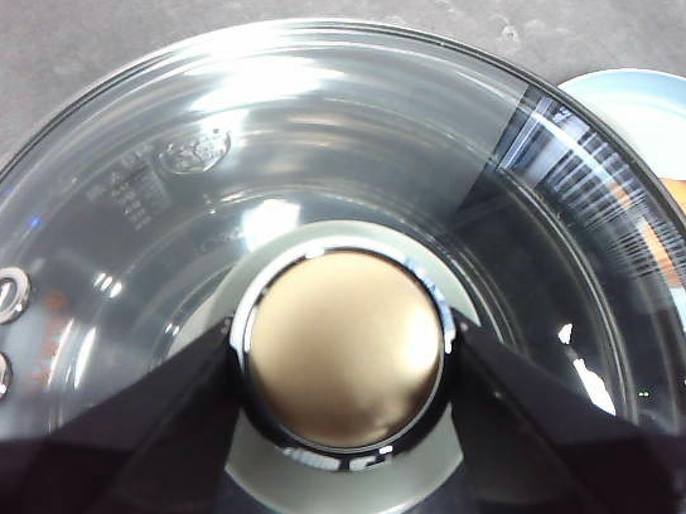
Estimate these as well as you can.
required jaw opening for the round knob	3.5 cm.
